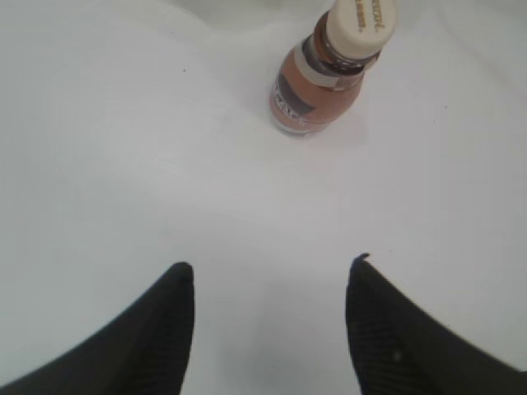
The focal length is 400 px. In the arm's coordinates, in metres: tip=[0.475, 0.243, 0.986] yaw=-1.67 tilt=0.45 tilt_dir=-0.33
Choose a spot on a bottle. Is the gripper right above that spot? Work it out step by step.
Bottle: at (319, 81)
Going straight down, the gripper lands at: (239, 239)
Error right in the picture ~ 0.042 m
Error up in the picture ~ 0.102 m
Picture right, in the arm's axes = (cos(yaw), sin(yaw)) = (cos(-1.67), sin(-1.67)) = (-0.099, -0.995)
Picture up, in the arm's axes = (-sin(yaw), cos(yaw)) = (0.995, -0.099)
Move = error right * picture right + error up * picture up = 0.042 * (-0.099, -0.995) + 0.102 * (0.995, -0.099) = (0.097, -0.052) m
Goal = tip + move = (0.475, 0.243) + (0.097, -0.052) = (0.572, 0.191) m
Length of the move = sqrt(0.097**2 + (-0.052)**2) = 0.110 m
Lined up (within 0.02 m)? 0.110 >= 0.02, so no
